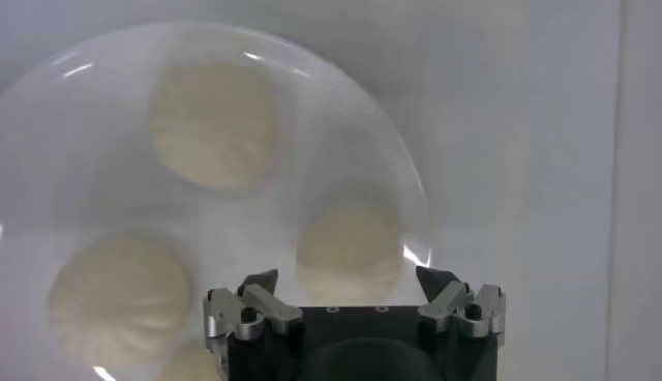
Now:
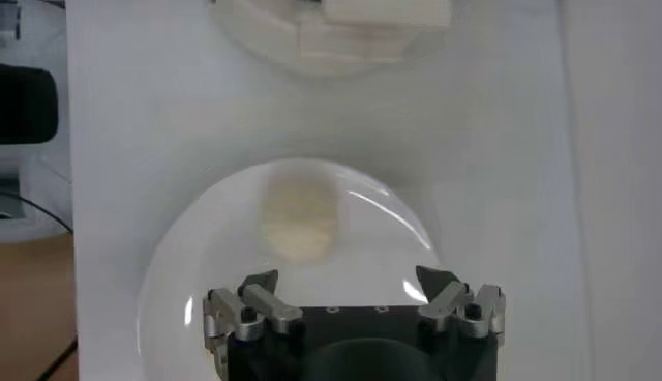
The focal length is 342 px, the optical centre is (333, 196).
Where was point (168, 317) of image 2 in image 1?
out of view
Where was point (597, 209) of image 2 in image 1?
[642, 154]
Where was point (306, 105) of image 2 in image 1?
out of view
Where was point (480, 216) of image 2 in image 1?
[490, 149]
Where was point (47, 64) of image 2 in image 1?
out of view
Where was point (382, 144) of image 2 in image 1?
[359, 25]
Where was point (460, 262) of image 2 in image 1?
[457, 210]
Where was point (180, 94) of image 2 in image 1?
out of view
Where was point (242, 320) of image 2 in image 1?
on the gripper
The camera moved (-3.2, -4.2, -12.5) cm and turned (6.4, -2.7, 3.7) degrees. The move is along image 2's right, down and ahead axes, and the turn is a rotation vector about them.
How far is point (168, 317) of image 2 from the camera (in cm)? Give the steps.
Match in image 1: out of view, so can't triangulate
Depth by eye ~ 33.0 cm
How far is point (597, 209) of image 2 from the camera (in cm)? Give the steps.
Match in image 1: (642, 154)
Lens distortion: small
Corrected for the turn = (642, 154) rotated by (-6.4, 2.7, -3.7) degrees = (667, 170)
Disparity in x = 667 - 597 = 70 px
Pixels from centre = 667 - 333 = 334 px
Depth = (focal length * move right - pixels from centre * move ahead) / disparity = (342 * (-3.2) - 334 * (-12.5)) / 70 = (-1094.4 - (-4175)) / 70 = 3080.6 / 70 = 44.0 cm
